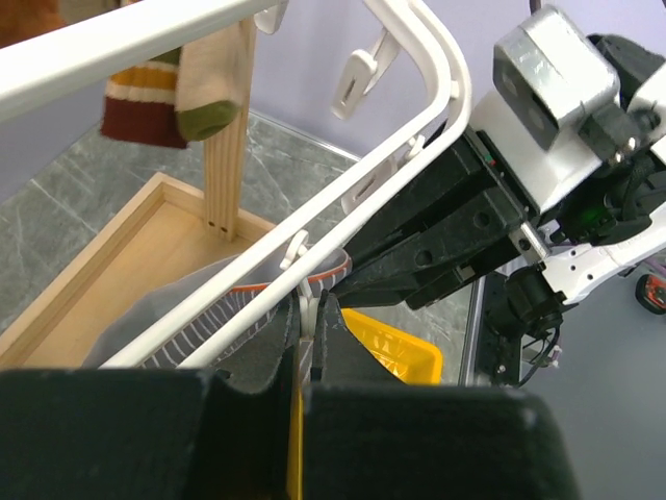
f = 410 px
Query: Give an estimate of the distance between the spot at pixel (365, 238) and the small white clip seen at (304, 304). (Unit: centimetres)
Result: approx. 8.7cm
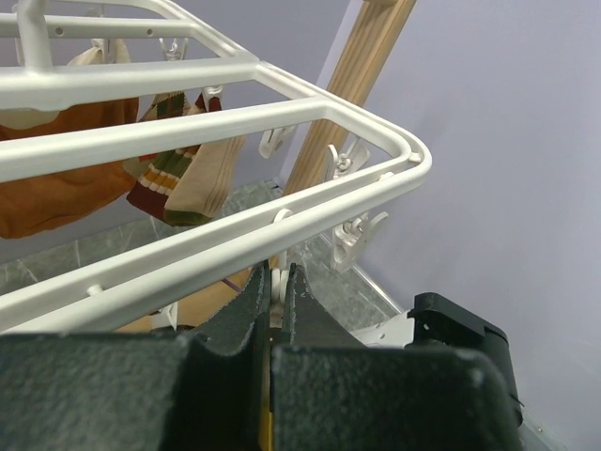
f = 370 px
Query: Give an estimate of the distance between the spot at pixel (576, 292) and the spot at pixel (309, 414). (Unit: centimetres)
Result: approx. 78.3cm
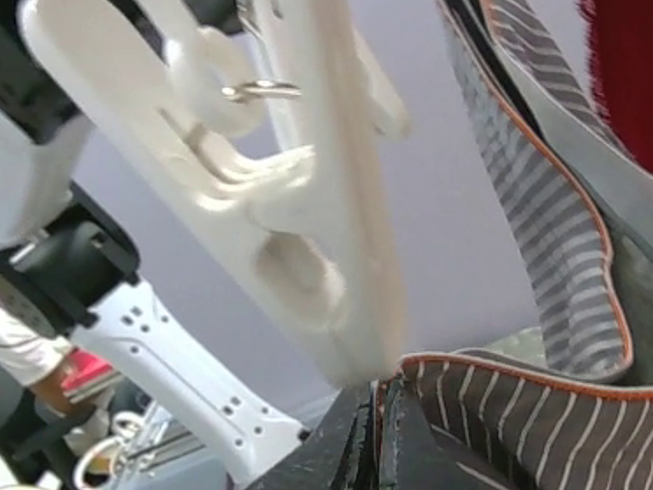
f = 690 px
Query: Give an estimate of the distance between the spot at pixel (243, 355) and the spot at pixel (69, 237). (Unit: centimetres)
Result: approx. 42.5cm
